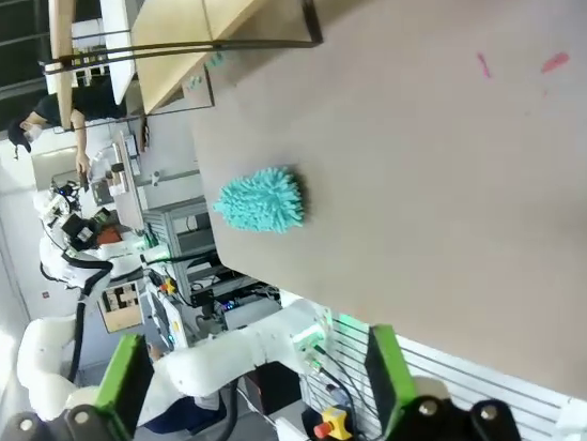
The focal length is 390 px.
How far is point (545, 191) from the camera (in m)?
0.269
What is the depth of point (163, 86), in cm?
64.4
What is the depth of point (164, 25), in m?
0.563
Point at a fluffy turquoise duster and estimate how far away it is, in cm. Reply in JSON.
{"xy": [262, 201], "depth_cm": 67.6}
